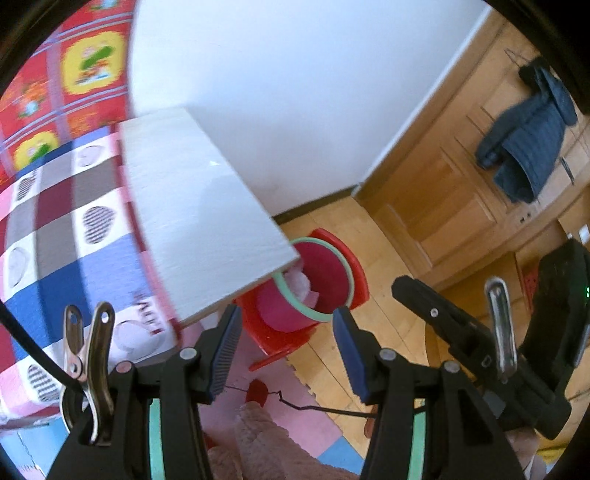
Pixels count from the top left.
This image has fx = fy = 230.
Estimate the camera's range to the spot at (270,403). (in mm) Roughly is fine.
817 mm or so.

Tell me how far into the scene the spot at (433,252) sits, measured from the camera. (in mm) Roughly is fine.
The camera is 1295 mm from the spot at (433,252).

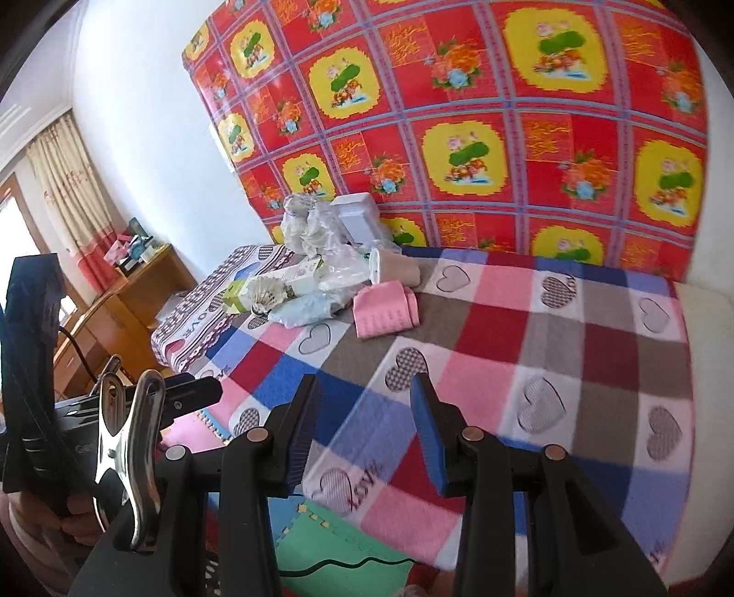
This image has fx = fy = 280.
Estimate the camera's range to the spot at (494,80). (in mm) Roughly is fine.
221 mm or so.

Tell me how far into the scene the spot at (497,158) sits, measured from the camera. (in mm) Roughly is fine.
The camera is 298 mm from the spot at (497,158).

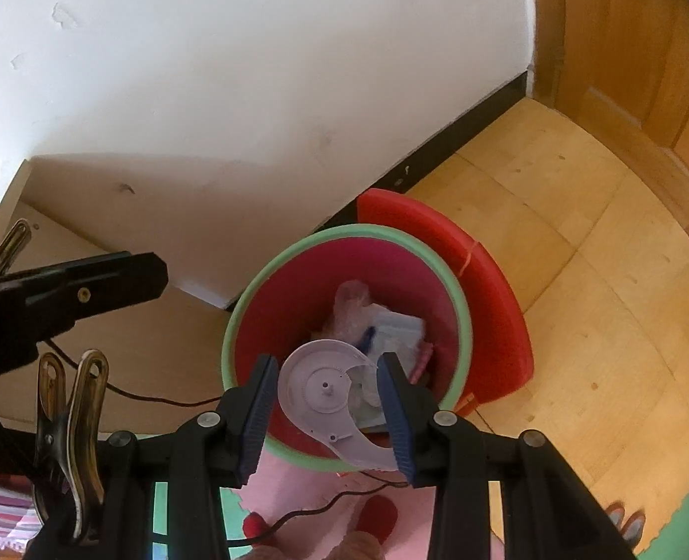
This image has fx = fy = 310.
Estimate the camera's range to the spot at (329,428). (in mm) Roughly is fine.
118 mm or so.

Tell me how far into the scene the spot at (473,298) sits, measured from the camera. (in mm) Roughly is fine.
The camera is 289 mm from the spot at (473,298).

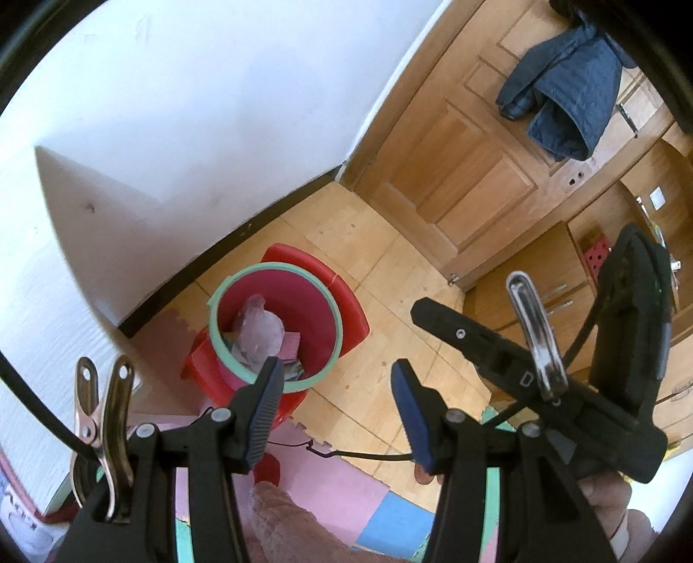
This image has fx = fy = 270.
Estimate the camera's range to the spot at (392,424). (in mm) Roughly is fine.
972 mm or so.

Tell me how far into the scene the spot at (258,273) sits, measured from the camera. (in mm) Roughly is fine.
The camera is 515 mm from the spot at (258,273).

